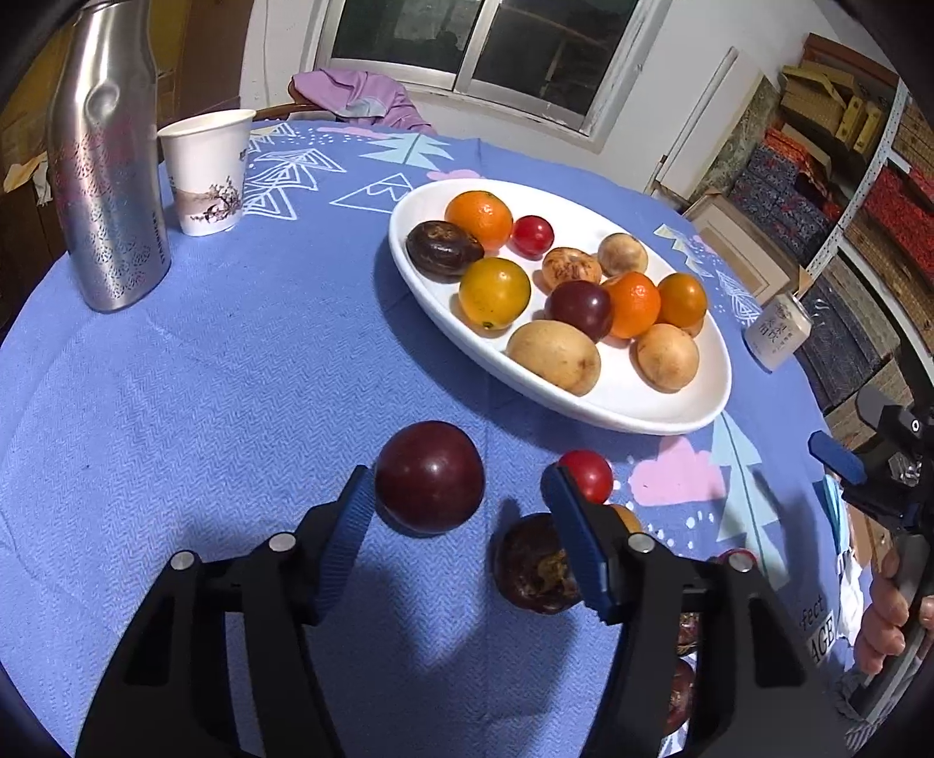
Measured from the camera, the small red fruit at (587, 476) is 5.4 in away.
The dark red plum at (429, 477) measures 1.4 in across.
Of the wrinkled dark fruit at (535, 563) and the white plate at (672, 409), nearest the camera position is the wrinkled dark fruit.
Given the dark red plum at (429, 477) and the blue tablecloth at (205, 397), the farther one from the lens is the blue tablecloth.
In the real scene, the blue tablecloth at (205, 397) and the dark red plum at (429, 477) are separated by 4.3 in, point to point.
